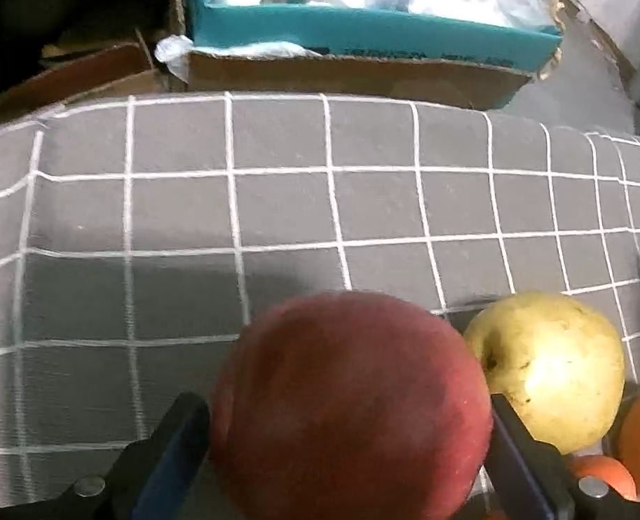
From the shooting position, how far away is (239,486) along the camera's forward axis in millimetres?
84

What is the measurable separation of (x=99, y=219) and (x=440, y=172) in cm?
14.6

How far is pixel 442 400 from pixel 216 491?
8.2 cm

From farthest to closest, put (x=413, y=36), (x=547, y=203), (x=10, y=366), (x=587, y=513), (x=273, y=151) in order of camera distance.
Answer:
(x=413, y=36) > (x=547, y=203) > (x=273, y=151) > (x=10, y=366) > (x=587, y=513)

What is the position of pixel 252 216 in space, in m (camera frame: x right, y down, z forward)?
(-0.026, -0.017, 0.164)

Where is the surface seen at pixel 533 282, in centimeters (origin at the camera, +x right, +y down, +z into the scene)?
(10.5, 1.0, 19.3)

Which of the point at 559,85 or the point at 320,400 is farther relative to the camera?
the point at 559,85

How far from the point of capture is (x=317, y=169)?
175mm

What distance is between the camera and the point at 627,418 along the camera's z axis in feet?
0.528

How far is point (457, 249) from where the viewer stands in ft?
0.612

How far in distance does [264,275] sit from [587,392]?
0.121m

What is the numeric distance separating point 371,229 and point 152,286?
0.090m

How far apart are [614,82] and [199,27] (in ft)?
4.792

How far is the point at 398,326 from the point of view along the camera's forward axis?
0.299ft

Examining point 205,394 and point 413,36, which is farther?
point 413,36

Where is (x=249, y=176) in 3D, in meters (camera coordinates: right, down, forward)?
(-0.028, -0.033, 0.167)

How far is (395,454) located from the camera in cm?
7.7

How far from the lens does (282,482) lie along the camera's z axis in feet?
0.260

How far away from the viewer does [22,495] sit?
9.4cm

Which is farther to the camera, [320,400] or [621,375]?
[621,375]

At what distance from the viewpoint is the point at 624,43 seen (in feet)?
3.833

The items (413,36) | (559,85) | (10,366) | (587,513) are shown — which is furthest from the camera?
(559,85)

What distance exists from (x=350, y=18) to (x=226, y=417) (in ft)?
0.956
